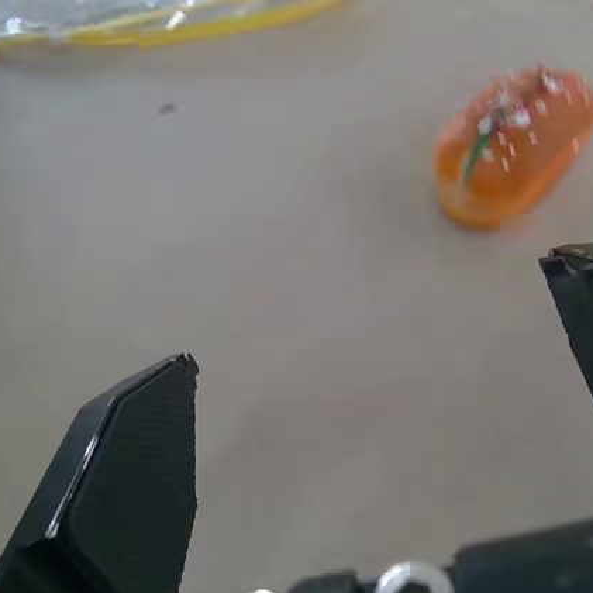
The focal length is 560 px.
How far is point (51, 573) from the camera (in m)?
0.063
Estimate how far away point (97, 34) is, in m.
0.326
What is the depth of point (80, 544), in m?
0.063
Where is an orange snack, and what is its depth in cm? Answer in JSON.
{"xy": [506, 148], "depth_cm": 20.3}
